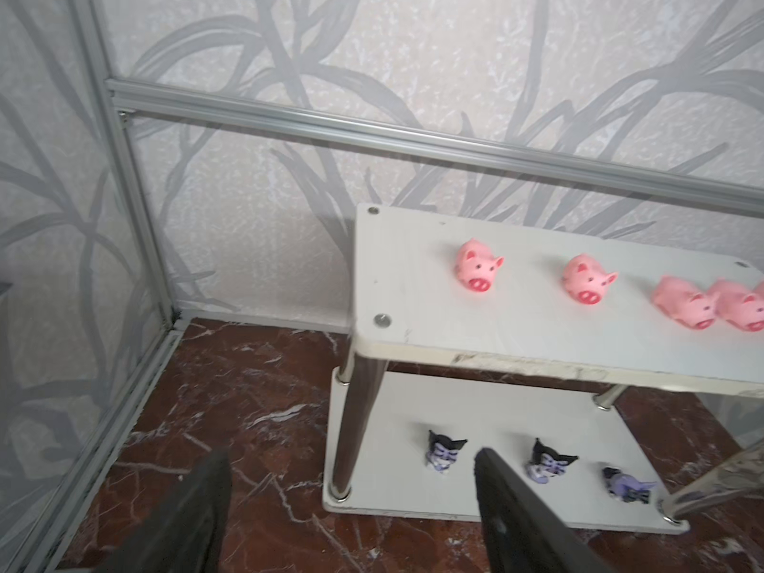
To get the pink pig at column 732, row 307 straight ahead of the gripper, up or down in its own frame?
For pointing at the pink pig at column 732, row 307, the required vertical shift in the gripper's frame is down.
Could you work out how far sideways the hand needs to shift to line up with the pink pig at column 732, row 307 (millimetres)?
Something like 346 millimetres to the right.
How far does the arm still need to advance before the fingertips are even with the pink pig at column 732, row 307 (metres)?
0.188 metres more.
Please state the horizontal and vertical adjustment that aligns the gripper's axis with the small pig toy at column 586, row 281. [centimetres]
Shift 20.1 centimetres to the right and 3.5 centimetres down.
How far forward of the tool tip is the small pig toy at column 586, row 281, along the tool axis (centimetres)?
That'd be 18.6 centimetres.
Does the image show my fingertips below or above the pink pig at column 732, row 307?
In the image, the fingertips are below the pink pig at column 732, row 307.
